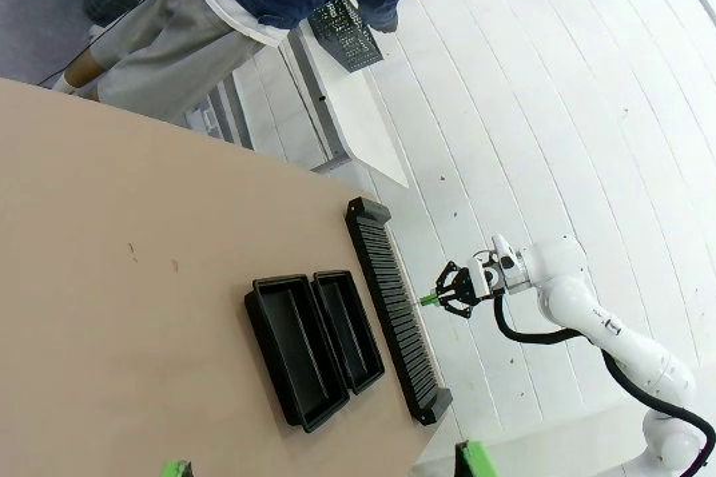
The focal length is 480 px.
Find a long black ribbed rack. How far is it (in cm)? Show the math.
Pixel: (428, 400)
Endpoints: (361, 198), (436, 421)
Span in pixels = √((436 - 361)² + (421 - 198)²) = 235 px
Physical span ≈ 48.1 cm
Depth = focal length · physical span / span in pixels = 480 · 48.1 / 235 = 98.2 cm
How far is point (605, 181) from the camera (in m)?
1.75
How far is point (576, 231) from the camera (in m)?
1.83
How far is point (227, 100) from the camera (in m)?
2.61
